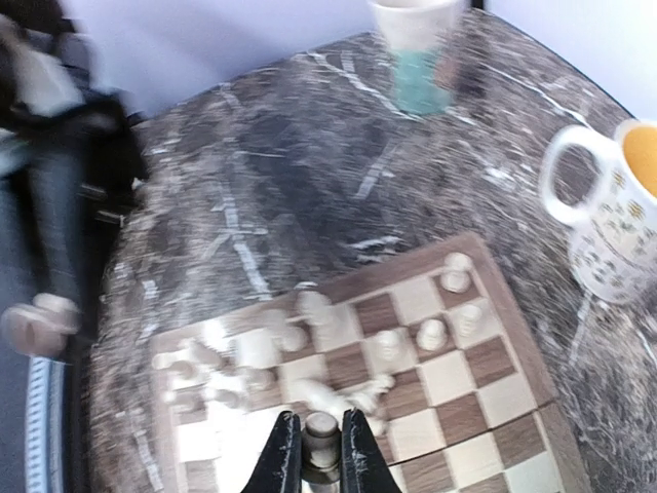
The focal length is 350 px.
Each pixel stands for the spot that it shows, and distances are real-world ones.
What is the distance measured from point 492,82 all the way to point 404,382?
393mm

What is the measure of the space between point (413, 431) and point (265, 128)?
1.281 ft

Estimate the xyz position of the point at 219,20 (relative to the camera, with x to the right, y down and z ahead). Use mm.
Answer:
(-170, -388, 499)

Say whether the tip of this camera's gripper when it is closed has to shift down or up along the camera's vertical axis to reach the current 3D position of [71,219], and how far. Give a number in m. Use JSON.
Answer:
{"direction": "up", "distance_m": 0.063}

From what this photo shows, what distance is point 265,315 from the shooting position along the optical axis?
0.27m

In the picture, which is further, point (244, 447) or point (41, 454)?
point (41, 454)

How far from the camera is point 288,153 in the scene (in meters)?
0.40

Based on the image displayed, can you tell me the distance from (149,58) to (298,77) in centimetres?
28.6

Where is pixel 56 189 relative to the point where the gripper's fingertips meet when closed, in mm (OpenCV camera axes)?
(-103, -75, 17)

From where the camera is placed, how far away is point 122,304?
345mm

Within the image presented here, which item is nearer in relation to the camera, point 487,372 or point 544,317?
point 487,372

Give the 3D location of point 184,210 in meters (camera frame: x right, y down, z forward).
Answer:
(-0.160, -0.045, 0.398)

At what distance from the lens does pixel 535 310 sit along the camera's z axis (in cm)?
23.6

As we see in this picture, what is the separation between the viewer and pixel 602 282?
204 mm

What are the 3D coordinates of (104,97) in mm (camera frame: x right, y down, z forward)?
(-98, -69, 131)

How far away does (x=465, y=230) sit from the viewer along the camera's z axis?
11.43 inches

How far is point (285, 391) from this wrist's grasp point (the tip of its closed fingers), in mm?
146

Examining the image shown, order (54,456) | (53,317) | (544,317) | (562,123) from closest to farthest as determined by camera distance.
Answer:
(53,317)
(544,317)
(54,456)
(562,123)

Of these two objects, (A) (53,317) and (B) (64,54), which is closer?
(A) (53,317)

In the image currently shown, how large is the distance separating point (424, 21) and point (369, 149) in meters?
0.15

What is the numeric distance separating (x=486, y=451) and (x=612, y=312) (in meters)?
0.16

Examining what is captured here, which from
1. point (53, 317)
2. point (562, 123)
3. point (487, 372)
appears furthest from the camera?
point (562, 123)

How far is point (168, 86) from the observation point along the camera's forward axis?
1.895 feet

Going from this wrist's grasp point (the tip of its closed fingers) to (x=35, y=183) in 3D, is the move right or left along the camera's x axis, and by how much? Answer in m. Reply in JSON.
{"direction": "left", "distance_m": 0.114}

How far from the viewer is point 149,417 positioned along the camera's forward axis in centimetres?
26.6

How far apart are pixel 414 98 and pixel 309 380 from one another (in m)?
0.32

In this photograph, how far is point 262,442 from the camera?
213mm
